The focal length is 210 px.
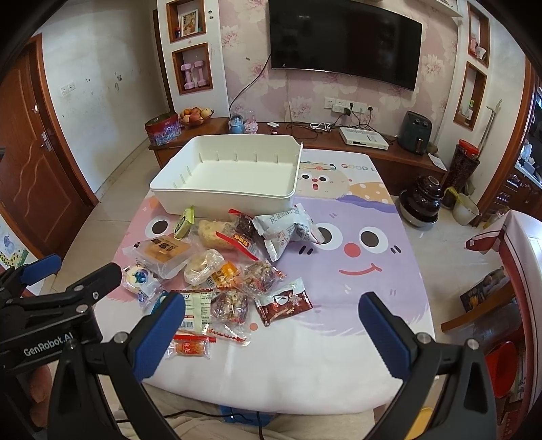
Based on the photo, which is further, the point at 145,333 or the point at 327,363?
the point at 327,363

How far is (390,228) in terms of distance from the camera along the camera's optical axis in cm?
39.9

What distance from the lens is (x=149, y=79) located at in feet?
6.223

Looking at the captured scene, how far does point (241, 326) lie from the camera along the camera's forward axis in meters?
0.291

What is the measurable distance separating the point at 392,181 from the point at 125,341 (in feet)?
5.447

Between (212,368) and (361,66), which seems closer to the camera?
(212,368)

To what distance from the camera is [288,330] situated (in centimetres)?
28.6

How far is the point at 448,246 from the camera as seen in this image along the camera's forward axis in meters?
1.122

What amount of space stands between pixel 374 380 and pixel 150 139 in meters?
1.541

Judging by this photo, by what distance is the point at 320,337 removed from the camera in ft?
0.904

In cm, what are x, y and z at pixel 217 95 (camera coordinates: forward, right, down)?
(125.2, -39.8, -101.8)

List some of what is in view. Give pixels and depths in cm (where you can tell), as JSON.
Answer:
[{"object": "grey-white bag", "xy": [288, 230], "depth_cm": 33.1}, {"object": "red-brown packet", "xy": [283, 301], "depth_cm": 30.0}, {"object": "chair", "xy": [522, 271]}, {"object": "cartoon-face cloth", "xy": [356, 257], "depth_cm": 36.0}]

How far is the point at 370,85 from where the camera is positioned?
3.699ft

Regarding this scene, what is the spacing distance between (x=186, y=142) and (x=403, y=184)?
1584 millimetres

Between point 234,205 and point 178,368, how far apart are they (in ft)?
0.989

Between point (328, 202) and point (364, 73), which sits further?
point (364, 73)

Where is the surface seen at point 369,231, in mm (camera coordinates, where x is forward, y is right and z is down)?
(398, 204, -5)

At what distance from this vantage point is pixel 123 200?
1.575m
